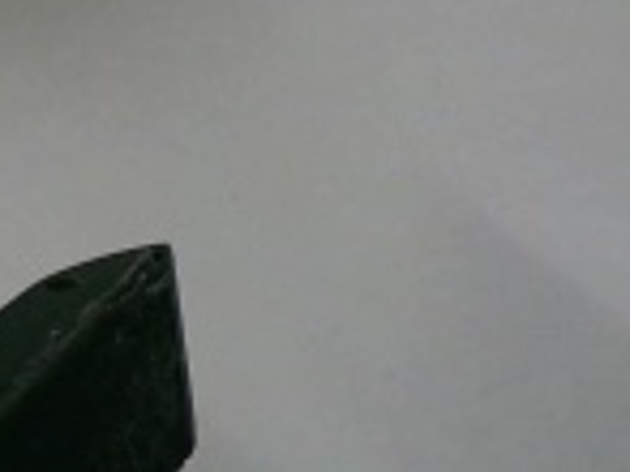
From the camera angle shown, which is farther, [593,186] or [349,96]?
[349,96]

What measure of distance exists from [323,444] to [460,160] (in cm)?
5.0

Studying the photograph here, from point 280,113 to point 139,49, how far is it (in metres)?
0.035

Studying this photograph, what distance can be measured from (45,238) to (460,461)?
0.275 ft

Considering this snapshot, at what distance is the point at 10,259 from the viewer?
6.86 inches

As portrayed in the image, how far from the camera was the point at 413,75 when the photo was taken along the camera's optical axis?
16.5 cm

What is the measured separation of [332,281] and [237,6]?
64 millimetres

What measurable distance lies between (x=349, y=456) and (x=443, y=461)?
1.4 centimetres

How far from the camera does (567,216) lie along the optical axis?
143 millimetres

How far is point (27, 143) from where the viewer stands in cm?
18.6

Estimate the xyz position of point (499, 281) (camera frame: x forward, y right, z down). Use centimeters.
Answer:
(14.2, 2.8, 0.7)

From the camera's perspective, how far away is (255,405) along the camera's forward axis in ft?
0.480

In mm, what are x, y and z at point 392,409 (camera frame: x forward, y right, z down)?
(138, 12, 25)

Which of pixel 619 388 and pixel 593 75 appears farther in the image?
pixel 593 75

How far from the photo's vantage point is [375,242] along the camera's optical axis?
6.00 inches

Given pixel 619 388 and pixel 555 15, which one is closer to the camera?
pixel 619 388

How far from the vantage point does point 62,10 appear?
0.200 m

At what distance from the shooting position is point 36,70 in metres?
0.194

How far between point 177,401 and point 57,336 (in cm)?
1.9

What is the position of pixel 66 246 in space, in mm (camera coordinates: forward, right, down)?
(172, -40, 2)

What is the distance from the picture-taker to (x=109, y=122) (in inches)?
7.17
